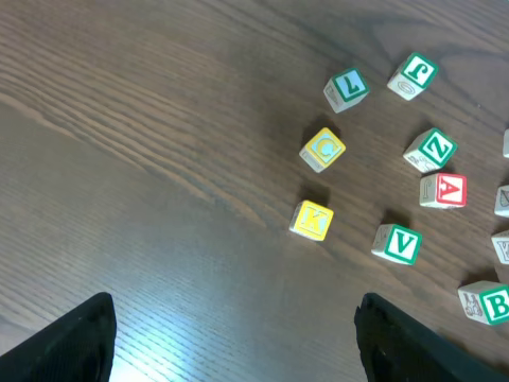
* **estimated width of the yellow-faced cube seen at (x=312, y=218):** 3 centimetres
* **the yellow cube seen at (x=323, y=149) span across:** 4 centimetres
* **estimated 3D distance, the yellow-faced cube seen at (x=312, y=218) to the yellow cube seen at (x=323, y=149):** 7 centimetres
